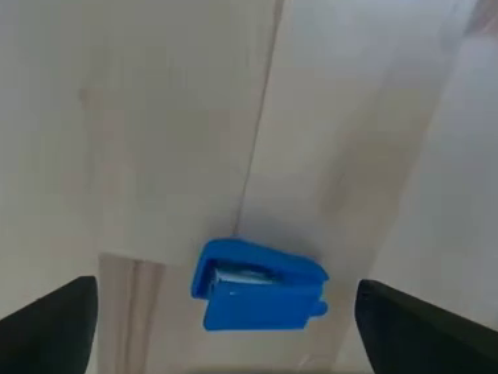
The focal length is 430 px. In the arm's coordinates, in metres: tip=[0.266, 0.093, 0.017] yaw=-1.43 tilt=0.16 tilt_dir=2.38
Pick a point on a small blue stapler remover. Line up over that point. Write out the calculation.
Small blue stapler remover: pixel (259, 282)
Spot straight below the gripper: (233, 282)
Error right in the image ≈ 0.007 m
Error up in the image ≈ -0.001 m
Image right, in the arm's axes = (cos(yaw), sin(yaw)) = (cos(-1.43), sin(-1.43)) = (0.140, -0.990)
Image up, in the arm's axes = (-sin(yaw), cos(yaw)) = (0.990, 0.140)
Move = error right * image right + error up * image up = 0.007 * (0.140, -0.990) + (-0.001) * (0.990, 0.140) = (0.000, -0.007) m
Goal = tip + move = (0.266, 0.093) + (0.000, -0.007) = (0.266, 0.086) m
Distance to move = sqrt(0.000^2 + (-0.007)^2) = 0.007 m
Lined up already (within 0.02 m)? 0.007 < 0.02, so yes
